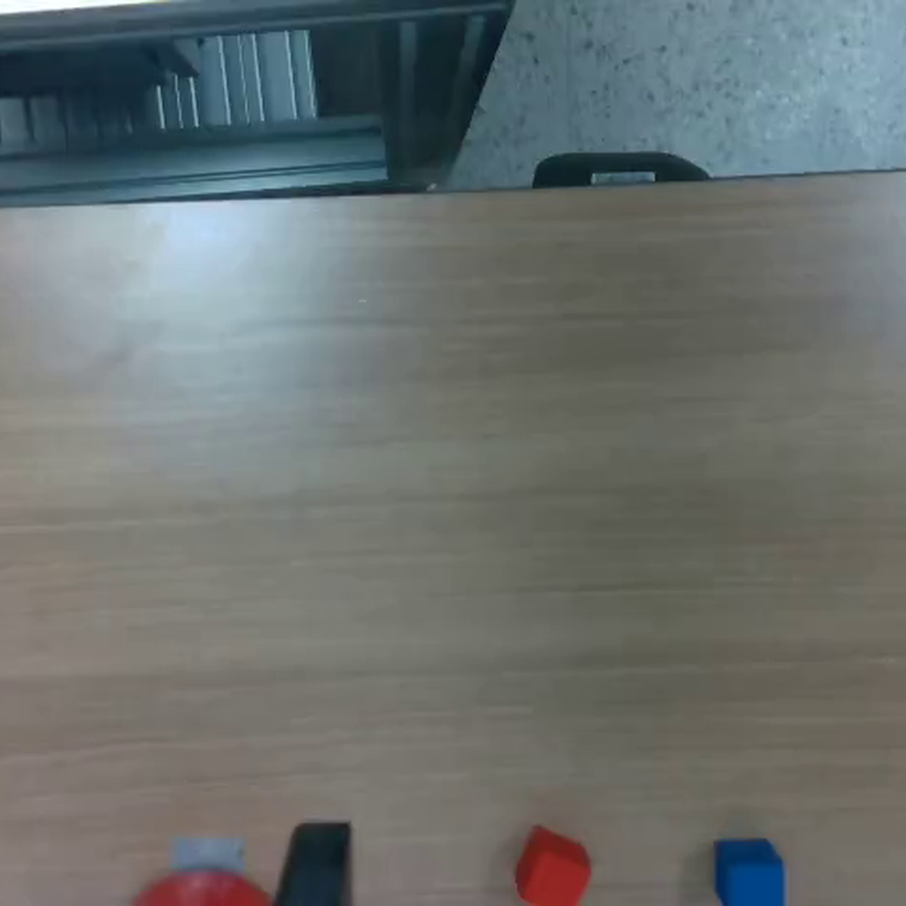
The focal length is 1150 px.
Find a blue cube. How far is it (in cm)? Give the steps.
Position in the image: (750, 872)
Edge pixels: (716, 872), (784, 872)
Span in the image = 784 - 716 = 68 px
Actual span ≈ 3.0 cm
Distance from the camera = focal length · actual span / span in the image = 1150 · 3.0 / 68 = 50.7 cm
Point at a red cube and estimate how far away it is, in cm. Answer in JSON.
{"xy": [552, 867], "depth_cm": 52.2}
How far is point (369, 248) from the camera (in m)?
0.511
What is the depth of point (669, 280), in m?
0.517
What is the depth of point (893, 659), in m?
0.543
